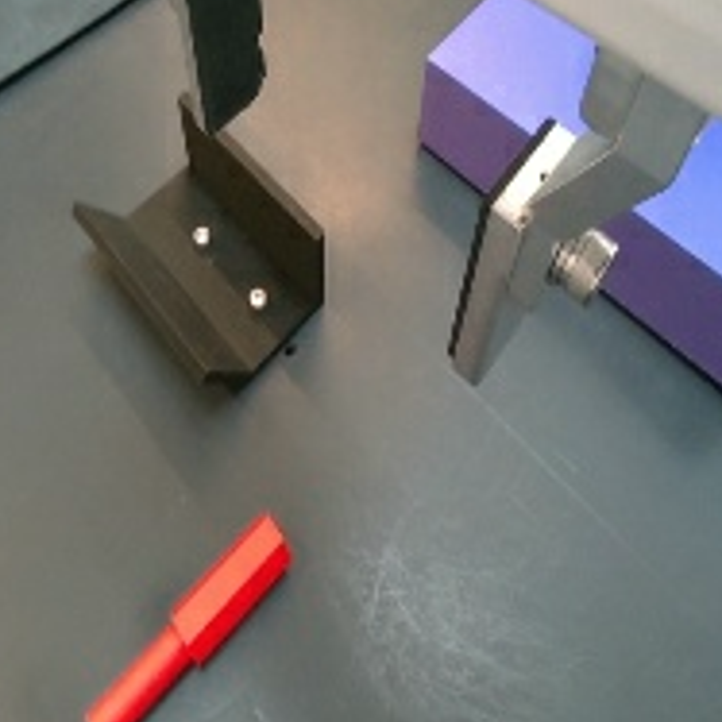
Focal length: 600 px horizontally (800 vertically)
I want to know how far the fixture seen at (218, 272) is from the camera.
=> approximately 35.3 cm
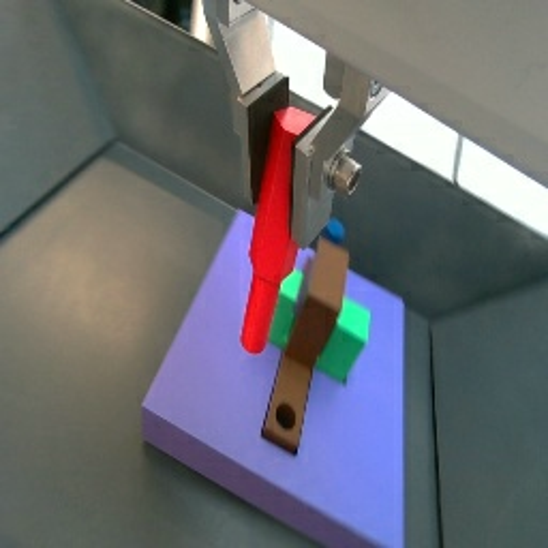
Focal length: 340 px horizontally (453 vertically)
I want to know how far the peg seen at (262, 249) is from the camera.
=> approximately 15.7 cm
